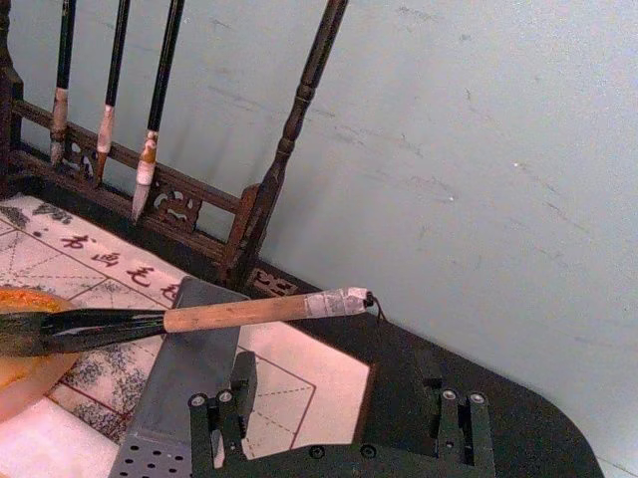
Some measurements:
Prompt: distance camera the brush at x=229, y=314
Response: About 8.4 inches from the camera.

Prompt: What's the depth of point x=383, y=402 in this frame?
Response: Roughly 13.0 inches.

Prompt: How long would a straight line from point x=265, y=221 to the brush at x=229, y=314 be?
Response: Estimated: 4.6 inches.

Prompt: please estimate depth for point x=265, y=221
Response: About 12.4 inches from the camera.

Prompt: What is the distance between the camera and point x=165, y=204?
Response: About 13.1 inches from the camera.

